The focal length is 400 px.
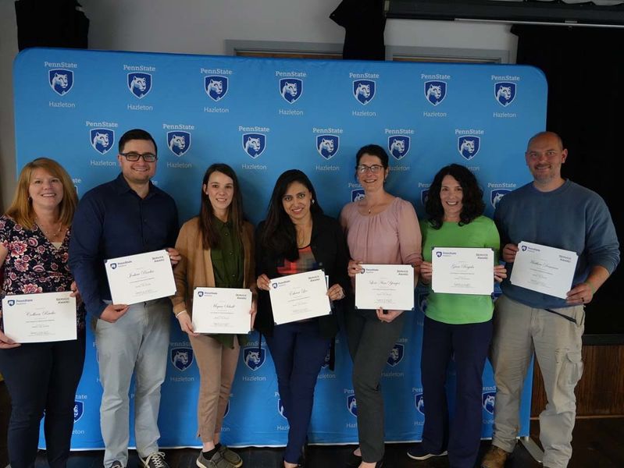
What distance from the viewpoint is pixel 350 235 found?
2248 millimetres

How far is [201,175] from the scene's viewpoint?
2.51m

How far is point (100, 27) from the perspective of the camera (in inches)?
135

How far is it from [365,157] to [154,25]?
2.45 metres

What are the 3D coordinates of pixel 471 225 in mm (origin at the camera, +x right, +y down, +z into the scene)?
(868, -49, 2196)

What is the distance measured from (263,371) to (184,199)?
1211mm

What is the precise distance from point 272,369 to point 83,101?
6.62 feet

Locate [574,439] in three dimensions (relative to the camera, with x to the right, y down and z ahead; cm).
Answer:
(181, 142, 278)

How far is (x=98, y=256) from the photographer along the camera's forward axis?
201 centimetres

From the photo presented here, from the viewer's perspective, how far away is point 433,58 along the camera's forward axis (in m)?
3.64

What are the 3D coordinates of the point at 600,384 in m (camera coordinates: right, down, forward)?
(2.17, 1.13, 3.03)

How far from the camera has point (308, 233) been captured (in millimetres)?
2146

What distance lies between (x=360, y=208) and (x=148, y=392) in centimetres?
157

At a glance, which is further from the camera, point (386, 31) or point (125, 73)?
point (386, 31)

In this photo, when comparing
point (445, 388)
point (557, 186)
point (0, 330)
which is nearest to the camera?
point (0, 330)

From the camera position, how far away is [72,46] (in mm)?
3082

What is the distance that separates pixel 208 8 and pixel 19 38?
56.8 inches

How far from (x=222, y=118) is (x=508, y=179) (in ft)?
6.18

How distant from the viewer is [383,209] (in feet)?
7.24

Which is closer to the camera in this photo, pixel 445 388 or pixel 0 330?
pixel 0 330

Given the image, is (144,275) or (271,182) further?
(271,182)

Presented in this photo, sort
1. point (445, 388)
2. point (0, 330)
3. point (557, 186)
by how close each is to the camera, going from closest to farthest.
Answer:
1. point (0, 330)
2. point (557, 186)
3. point (445, 388)

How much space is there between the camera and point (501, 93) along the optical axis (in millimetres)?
2603
